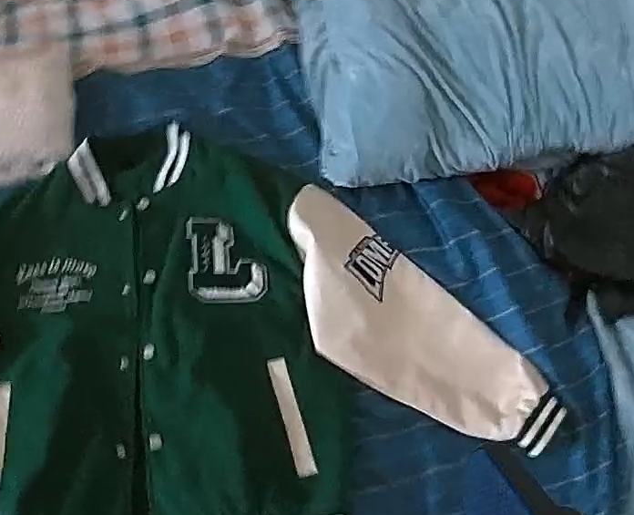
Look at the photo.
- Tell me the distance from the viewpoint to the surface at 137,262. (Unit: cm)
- 81.7 cm.
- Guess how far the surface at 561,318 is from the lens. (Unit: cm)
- 84.9 cm.
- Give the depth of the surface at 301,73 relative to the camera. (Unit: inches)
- 41.0 in.
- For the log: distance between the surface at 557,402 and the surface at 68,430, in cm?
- 69.2 cm.
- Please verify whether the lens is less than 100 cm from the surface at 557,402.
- Yep.
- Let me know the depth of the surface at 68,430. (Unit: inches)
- 25.6 in.
